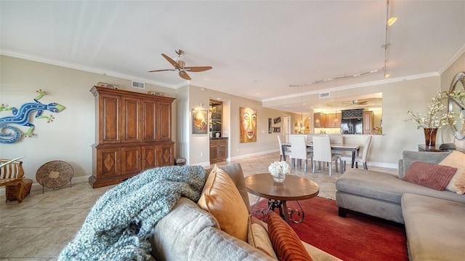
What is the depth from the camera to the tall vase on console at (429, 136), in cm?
308.6
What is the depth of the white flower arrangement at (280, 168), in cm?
203.1
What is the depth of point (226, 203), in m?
0.82
